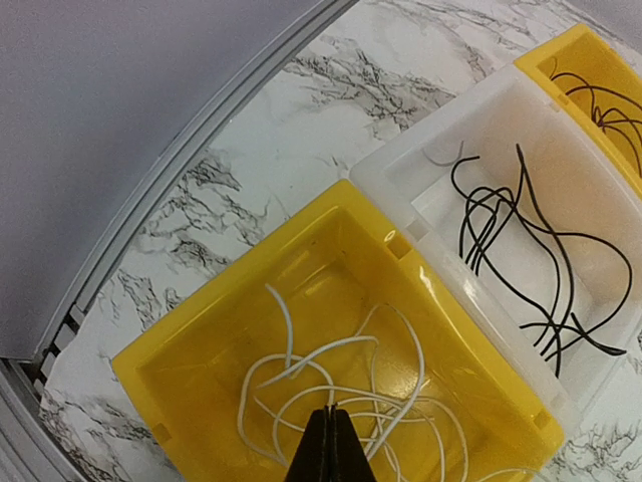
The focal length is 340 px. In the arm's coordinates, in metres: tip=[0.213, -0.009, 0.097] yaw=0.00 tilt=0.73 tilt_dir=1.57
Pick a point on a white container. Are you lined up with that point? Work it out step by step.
White container: at (505, 110)
Spot straight below the gripper: (332, 391)
Gap right in the picture ~ 0.100 m
Gap up in the picture ~ 0.141 m
Picture right, in the arm's axes = (cos(yaw), sin(yaw)) = (cos(0.00), sin(0.00)) = (1.000, 0.000)
Picture up, in the arm's axes = (-sin(yaw), cos(yaw)) = (0.000, 1.000)
Move = gap right * picture right + gap up * picture up = 0.100 * (1.000, 0.000) + 0.141 * (0.000, 1.000) = (0.100, 0.141) m
Goal = tip + move = (0.213, -0.009) + (0.100, 0.141) = (0.313, 0.132) m
Length of the move = sqrt(0.100**2 + 0.141**2) = 0.173 m
Lined up (within 0.02 m)? 0.173 >= 0.02, so no
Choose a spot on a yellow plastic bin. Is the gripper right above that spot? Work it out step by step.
Yellow plastic bin: at (578, 52)
Spot straight below the gripper: (332, 391)
Gap right in the picture ~ 0.191 m
Gap up in the picture ~ 0.211 m
Picture right, in the arm's axes = (cos(yaw), sin(yaw)) = (cos(0.00), sin(0.00)) = (1.000, 0.000)
Picture up, in the arm's axes = (-sin(yaw), cos(yaw)) = (0.000, 1.000)
Move = gap right * picture right + gap up * picture up = 0.191 * (1.000, 0.000) + 0.211 * (0.000, 1.000) = (0.191, 0.211) m
Goal = tip + move = (0.213, -0.009) + (0.191, 0.211) = (0.404, 0.202) m
Length of the move = sqrt(0.191**2 + 0.211**2) = 0.285 m
Lined up (within 0.02 m)? 0.285 >= 0.02, so no
